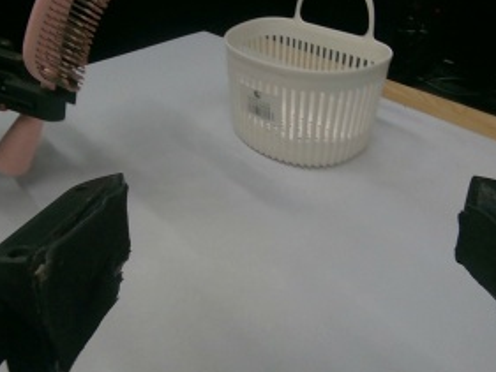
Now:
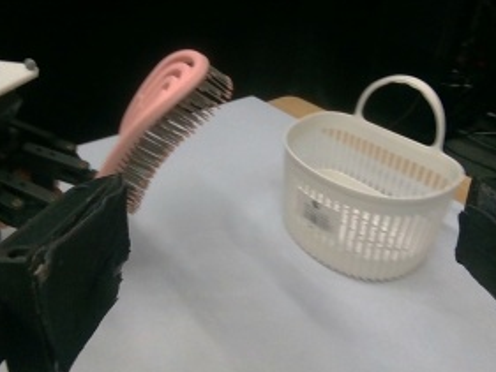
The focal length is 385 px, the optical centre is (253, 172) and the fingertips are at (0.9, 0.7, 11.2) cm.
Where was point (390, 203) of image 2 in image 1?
[326, 78]
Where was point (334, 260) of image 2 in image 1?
[280, 150]
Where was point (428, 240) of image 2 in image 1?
[367, 120]
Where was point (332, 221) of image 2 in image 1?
[274, 108]
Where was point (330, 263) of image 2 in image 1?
[278, 155]
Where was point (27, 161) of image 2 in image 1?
out of view
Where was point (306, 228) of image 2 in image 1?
[251, 123]
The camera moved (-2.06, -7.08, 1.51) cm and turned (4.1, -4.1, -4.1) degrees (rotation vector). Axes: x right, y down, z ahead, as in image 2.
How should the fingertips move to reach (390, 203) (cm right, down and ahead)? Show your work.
In image 1: (326, 78)
Lens distortion: small
With the camera's turn undone = (326, 78) rotated by (-4.1, 4.1, 4.1) degrees = (359, 112)
Shift in y = 112 - 203 = -91 px
Pixels from centre = 112 - 172 = -60 px
Depth = (focal length * move down - pixels from centre * move ahead) / shift = (385 * (-7.08) - (-60) * 1.51) / (-91) = (-2725.8 - (-90.6)) / (-91) = -2635.2 / (-91) = 29.0 cm
Right of the camera = (x - centre x) * depth / focal length = (390 - 253) * 29.0 / 385 = 10.3 cm
Down from the camera = (y - centre y) * depth / focal length = (203 - 172) * 29.0 / 385 = 2.3 cm
Offset = (right, down, depth) - fingertips = (10.3, 2.3, 29.0) - (0.9, 0.7, 11.2) = (9.4, 1.6, 17.8) cm
Would the fingertips close on that exact spot? no
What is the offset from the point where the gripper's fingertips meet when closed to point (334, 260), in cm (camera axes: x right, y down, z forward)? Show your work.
In image 1: (280, 150)
Lens distortion: small
With the camera's turn undone = (280, 150) rotated by (-4.1, 4.1, 4.1) degrees = (308, 180)
Shift in y = 180 - 260 = -80 px
Pixels from centre = 180 - 172 = 8 px
Depth = (focal length * move down - pixels from centre * move ahead) / shift = (385 * (-7.08) - 8 * 1.51) / (-80) = (-2725.8 - 12.08) / (-80) = -2737.88 / (-80) = 34.2 cm
Right of the camera = (x - centre x) * depth / focal length = (334 - 253) * 34.2 / 385 = 7.2 cm
Down from the camera = (y - centre y) * depth / focal length = (260 - 172) * 34.2 / 385 = 7.8 cm
Offset = (right, down, depth) - fingertips = (7.2, 7.8, 34.2) - (0.9, 0.7, 11.2) = (6.3, 7.1, 23.0) cm
Would the fingertips close on that exact spot? no
